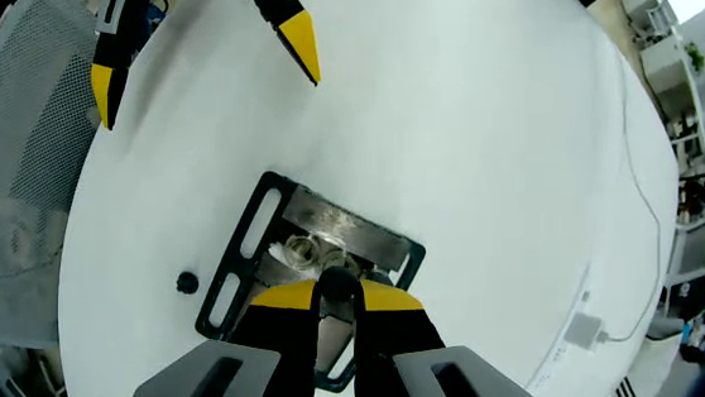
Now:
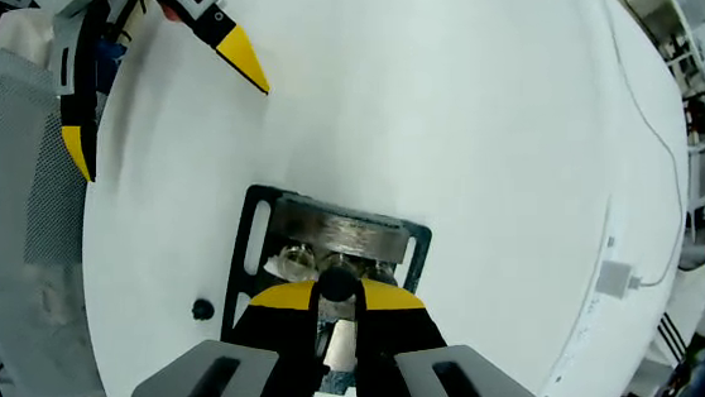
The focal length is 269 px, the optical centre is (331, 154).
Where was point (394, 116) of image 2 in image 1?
[415, 137]
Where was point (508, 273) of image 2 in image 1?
[488, 306]
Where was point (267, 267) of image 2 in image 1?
[271, 252]
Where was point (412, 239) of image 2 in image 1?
[408, 252]
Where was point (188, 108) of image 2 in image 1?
[222, 83]
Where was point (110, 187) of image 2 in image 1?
[124, 140]
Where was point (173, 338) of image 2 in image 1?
[149, 304]
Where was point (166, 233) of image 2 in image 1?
[169, 198]
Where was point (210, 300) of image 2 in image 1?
[197, 274]
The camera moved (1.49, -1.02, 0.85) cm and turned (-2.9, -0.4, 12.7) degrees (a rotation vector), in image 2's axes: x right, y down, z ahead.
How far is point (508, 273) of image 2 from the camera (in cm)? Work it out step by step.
Same point in image 1: (488, 306)
Lens distortion: too large to triangulate
Depth ≈ 18.1 cm
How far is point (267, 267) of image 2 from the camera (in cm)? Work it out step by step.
Same point in image 1: (271, 252)
Lens distortion: too large to triangulate
Depth ≈ 13.7 cm
